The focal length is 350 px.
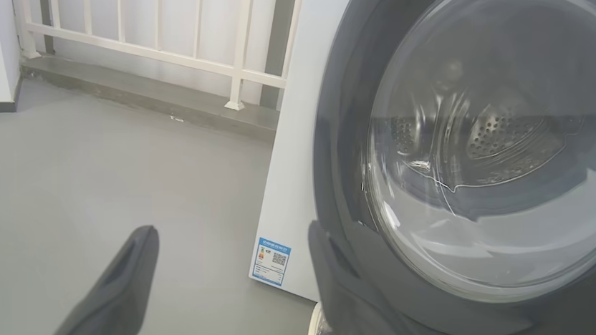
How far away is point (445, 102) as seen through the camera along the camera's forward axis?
559 mm

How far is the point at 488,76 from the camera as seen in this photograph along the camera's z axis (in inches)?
20.94

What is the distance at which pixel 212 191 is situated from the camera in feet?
3.341

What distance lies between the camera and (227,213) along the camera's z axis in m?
0.947

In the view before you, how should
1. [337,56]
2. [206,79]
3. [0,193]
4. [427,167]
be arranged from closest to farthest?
[337,56], [427,167], [0,193], [206,79]

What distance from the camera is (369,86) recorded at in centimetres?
52.1

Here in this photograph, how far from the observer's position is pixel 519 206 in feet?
1.908

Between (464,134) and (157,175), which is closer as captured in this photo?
(464,134)

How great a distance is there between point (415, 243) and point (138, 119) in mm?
1136

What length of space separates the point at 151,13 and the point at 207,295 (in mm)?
1163

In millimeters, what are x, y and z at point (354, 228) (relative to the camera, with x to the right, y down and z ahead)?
(84, 95, 574)

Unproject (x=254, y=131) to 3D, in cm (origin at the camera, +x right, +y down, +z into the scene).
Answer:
(-16.5, -13.7, 133.8)

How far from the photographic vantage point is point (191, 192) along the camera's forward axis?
0.999m

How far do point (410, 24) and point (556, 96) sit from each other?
0.722 ft

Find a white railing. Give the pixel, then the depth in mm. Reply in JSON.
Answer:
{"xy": [158, 56], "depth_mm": 1415}

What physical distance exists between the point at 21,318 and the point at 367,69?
713 mm

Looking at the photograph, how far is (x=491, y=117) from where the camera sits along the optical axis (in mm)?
559

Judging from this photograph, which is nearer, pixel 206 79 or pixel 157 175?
pixel 157 175
